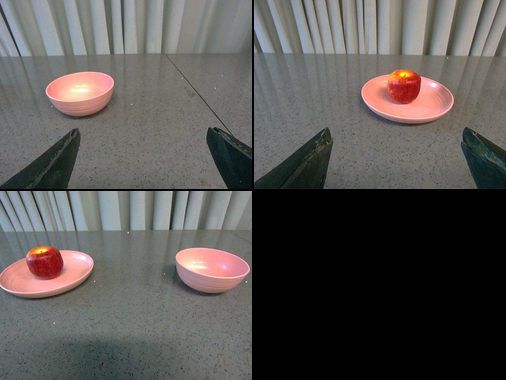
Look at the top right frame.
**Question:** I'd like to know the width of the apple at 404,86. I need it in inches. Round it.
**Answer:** Around 3 in

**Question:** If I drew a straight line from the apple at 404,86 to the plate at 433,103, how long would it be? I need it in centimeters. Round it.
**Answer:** Around 9 cm

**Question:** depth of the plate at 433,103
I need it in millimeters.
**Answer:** Around 345 mm

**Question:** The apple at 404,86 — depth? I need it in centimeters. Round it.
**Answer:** Around 31 cm

